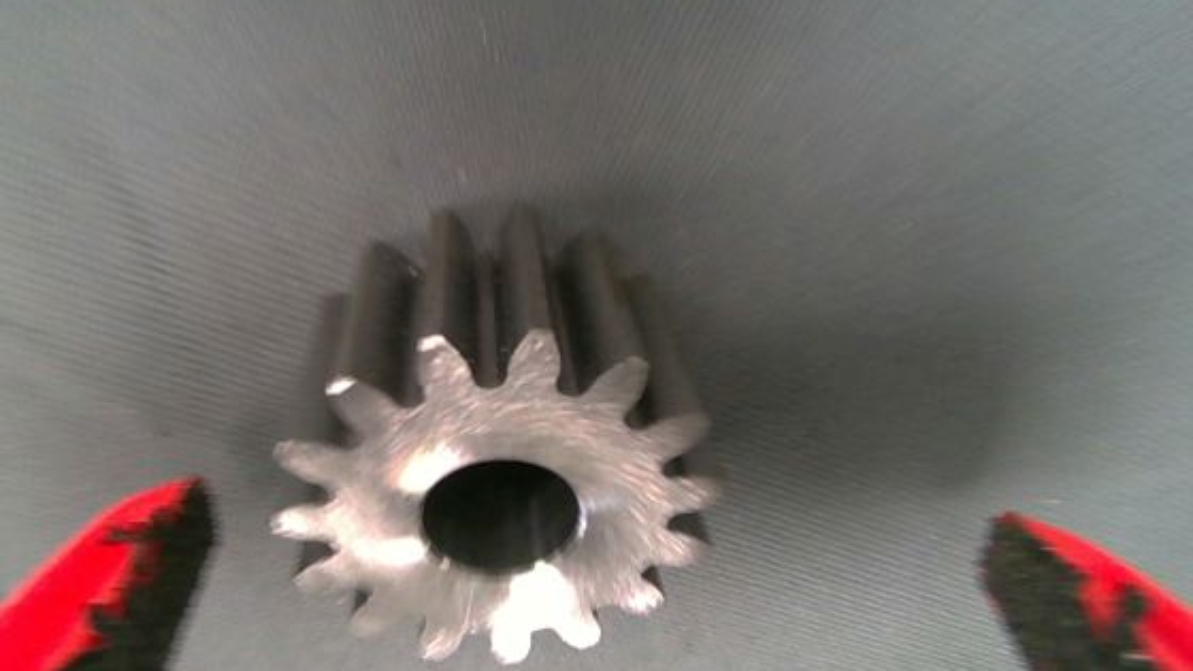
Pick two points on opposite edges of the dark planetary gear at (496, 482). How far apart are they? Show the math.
Actual size ≈ 4.5 cm
Edge pixels: (421, 648), (605, 245)
Size in the image = √((605 - 421)² + (648 - 245)²) = 443 px
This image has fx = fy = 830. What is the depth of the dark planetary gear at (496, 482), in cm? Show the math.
Depth = focal length · actual size / size in the image = 830 · 4.5 / 443 = 8.4 cm
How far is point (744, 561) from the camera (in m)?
0.119
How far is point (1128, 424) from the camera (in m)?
0.109
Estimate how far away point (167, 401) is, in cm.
9.7
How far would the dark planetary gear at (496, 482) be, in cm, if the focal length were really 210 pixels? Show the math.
Depth = focal length · actual size / size in the image = 210 · 4.5 / 443 = 2.1 cm
